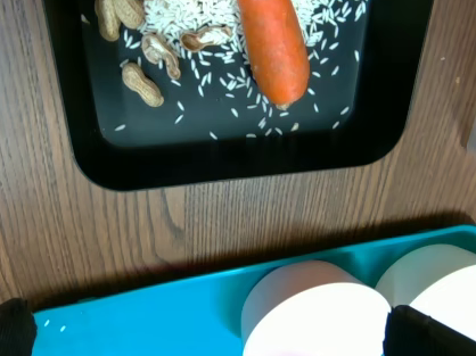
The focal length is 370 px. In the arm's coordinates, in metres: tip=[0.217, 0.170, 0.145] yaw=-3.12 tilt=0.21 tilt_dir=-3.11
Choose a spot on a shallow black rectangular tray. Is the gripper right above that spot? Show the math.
Shallow black rectangular tray: at (165, 154)
Where the gripper would land: (158, 138)
Gap right in the image ≈ 0.004 m
Gap up in the image ≈ -0.009 m
Image right, in the arm's axes = (cos(yaw), sin(yaw)) = (cos(-3.12), sin(-3.12)) = (-1.000, -0.022)
Image up, in the arm's axes = (-sin(yaw), cos(yaw)) = (0.022, -1.000)
Move = gap right × image right + gap up × image up = 0.004 × (-1.000, -0.022) + (-0.009) × (0.022, -1.000) = (-0.004, 0.009) m
New position = tip + move = (0.217, 0.170) + (-0.004, 0.009) = (0.213, 0.179) m
Distance to move = √((-0.004)² + 0.009²) = 0.010 m
Lined up (within 0.02 m)? 0.010 < 0.02, so yes
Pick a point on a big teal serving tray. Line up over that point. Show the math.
Big teal serving tray: at (147, 339)
Where the gripper would land: (158, 138)
Gap right in the image ≈ -0.019 m
Gap up in the image ≈ -0.171 m
Image right, in the arm's axes = (cos(yaw), sin(yaw)) = (cos(-3.12), sin(-3.12)) = (-1.000, -0.022)
Image up, in the arm's axes = (-sin(yaw), cos(yaw)) = (0.022, -1.000)
Move = gap right × image right + gap up × image up = -0.019 × (-1.000, -0.022) + (-0.171) × (0.022, -1.000) = (0.015, 0.171) m
New position = tip + move = (0.217, 0.170) + (0.015, 0.171) = (0.232, 0.341) m
Distance to move = √(0.015² + 0.171²) = 0.172 m
Lined up already (within 0.02 m)? 0.172 ≥ 0.02, so no
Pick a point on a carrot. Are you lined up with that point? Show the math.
Carrot: at (273, 34)
Where the gripper would land: (158, 138)
Gap right in the image ≈ 0.058 m
Gap up in the image ≈ 0.061 m
Image right, in the arm's axes = (cos(yaw), sin(yaw)) = (cos(-3.12), sin(-3.12)) = (-1.000, -0.022)
Image up, in the arm's axes = (-sin(yaw), cos(yaw)) = (0.022, -1.000)
Move = gap right × image right + gap up × image up = 0.058 × (-1.000, -0.022) + 0.061 × (0.022, -1.000) = (-0.057, -0.062) m
New position = tip + move = (0.217, 0.170) + (-0.057, -0.062) = (0.160, 0.108) m
Distance to move = √((-0.057)² + (-0.062)²) = 0.084 m
Lined up (within 0.02 m)? 0.084 ≥ 0.02, so no
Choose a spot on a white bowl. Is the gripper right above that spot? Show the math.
White bowl: at (464, 289)
Where the gripper would land: (158, 138)
Gap right in the image ≈ 0.222 m
Gap up in the image ≈ -0.120 m
Image right, in the arm's axes = (cos(yaw), sin(yaw)) = (cos(-3.12), sin(-3.12)) = (-1.000, -0.022)
Image up, in the arm's axes = (-sin(yaw), cos(yaw)) = (0.022, -1.000)
Move = gap right × image right + gap up × image up = 0.222 × (-1.000, -0.022) + (-0.120) × (0.022, -1.000) = (-0.225, 0.115) m
New position = tip + move = (0.217, 0.170) + (-0.225, 0.115) = (-0.008, 0.285) m
Distance to move = √((-0.225)² + 0.115²) = 0.253 m
Lined up (within 0.02 m)? 0.253 ≥ 0.02, so no
